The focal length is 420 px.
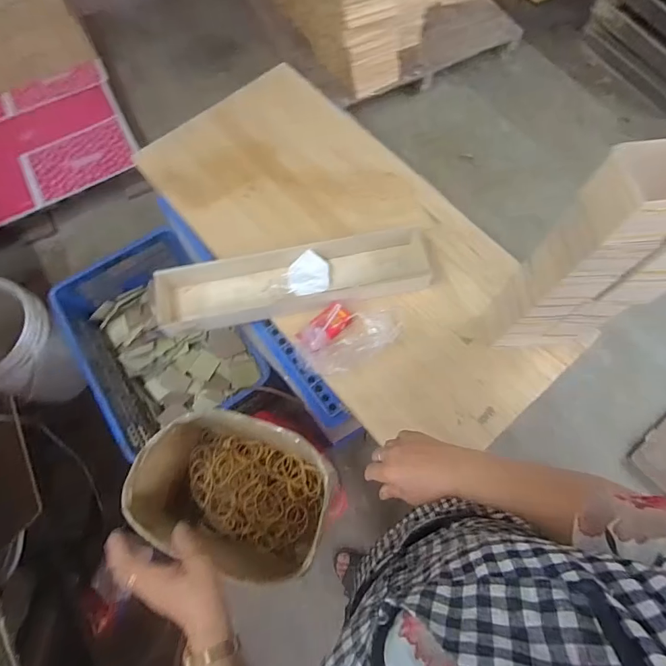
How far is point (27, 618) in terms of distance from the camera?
104.5 centimetres

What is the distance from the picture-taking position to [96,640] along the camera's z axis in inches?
40.39

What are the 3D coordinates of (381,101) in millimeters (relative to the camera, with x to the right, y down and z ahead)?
(207, -979, 1757)

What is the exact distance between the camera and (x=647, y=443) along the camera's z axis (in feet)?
4.113

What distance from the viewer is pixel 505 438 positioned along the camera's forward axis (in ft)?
4.313

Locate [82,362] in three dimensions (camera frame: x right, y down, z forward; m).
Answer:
(-0.666, 0.078, 1.104)

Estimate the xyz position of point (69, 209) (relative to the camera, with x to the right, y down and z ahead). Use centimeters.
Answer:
(-101.0, -47.2, 159.4)

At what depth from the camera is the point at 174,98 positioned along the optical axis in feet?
5.620

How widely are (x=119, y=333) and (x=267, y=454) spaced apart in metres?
0.795

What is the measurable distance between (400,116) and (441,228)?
94.2 centimetres

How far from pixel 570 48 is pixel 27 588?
116.57 inches

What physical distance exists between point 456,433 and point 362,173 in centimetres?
72.9

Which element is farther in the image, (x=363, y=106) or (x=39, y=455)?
(x=363, y=106)

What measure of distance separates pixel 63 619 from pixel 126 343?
74.8 cm

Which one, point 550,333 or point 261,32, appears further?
point 261,32

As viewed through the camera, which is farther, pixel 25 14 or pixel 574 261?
pixel 25 14

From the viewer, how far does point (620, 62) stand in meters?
1.813

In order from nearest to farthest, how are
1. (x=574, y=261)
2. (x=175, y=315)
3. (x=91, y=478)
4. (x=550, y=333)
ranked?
1. (x=574, y=261)
2. (x=550, y=333)
3. (x=175, y=315)
4. (x=91, y=478)

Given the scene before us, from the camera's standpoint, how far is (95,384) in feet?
3.598

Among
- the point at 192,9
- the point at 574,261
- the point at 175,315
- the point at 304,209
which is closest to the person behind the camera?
the point at 574,261

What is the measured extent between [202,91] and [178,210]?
0.932 m

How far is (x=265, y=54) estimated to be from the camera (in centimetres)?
176.2

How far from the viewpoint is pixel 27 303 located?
112.1 centimetres
